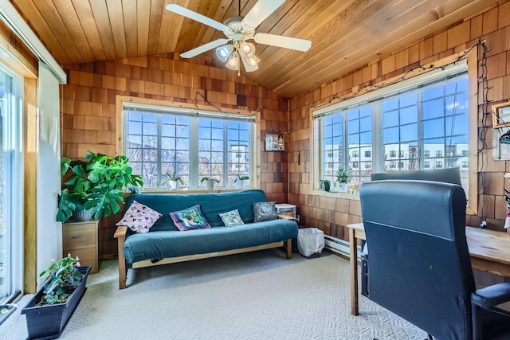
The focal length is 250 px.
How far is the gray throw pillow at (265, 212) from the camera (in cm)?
365.2
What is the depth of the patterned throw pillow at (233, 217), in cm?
350.2
